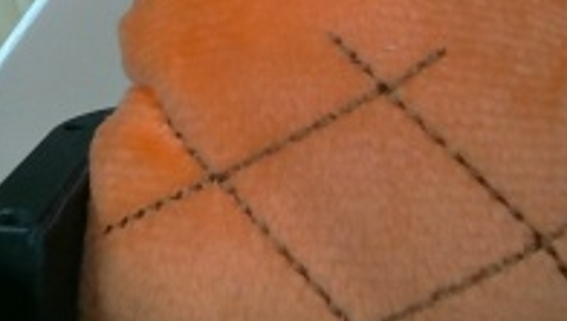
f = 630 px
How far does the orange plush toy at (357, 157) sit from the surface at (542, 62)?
Looks like 2.4 centimetres.
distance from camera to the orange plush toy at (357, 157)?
Its depth is about 6.6 centimetres.
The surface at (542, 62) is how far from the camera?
6.9 centimetres or so.
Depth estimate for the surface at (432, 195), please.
I'd estimate 6.6 centimetres.
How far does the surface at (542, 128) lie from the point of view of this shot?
Maybe 6.8 centimetres.
